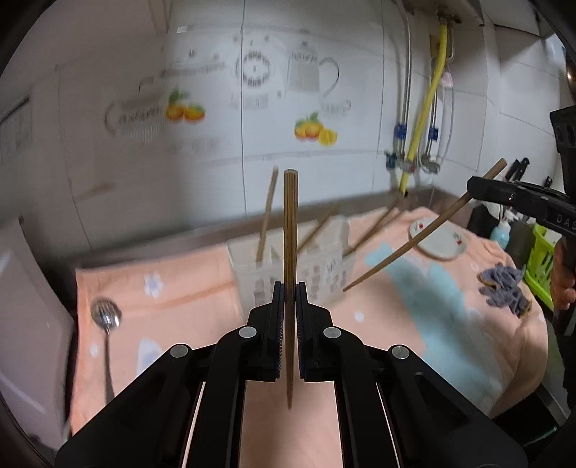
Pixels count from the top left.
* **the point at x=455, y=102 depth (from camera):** 46.7 cm.
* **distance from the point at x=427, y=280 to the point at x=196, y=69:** 60.8 cm.
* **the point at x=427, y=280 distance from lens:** 42.7 cm.
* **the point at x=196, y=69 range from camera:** 25.3 cm.
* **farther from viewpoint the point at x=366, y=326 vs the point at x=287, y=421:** The point at x=366, y=326.
